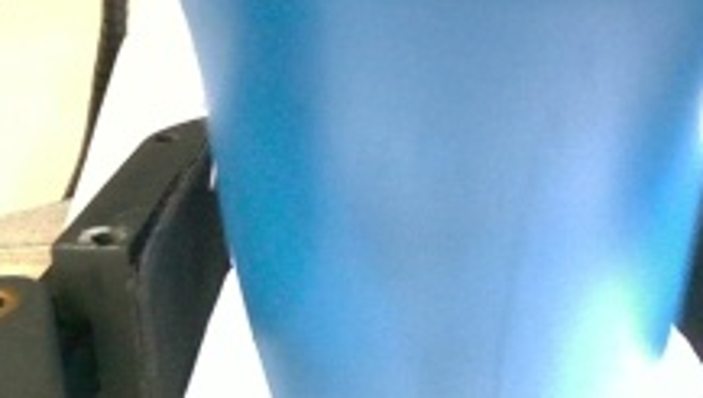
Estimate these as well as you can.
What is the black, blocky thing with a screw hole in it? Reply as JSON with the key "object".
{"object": "gripper finger"}
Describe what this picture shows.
A smooth, shiny blue object that narrows toward the bottom fills most of a close-up view, with a black gripper finger beside it on the left and another dark part at the right edge.
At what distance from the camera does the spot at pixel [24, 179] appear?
132.0 cm
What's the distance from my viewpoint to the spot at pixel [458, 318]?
6.8 cm
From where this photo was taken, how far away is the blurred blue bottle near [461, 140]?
5.6 cm
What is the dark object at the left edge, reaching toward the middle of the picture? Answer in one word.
Gripper
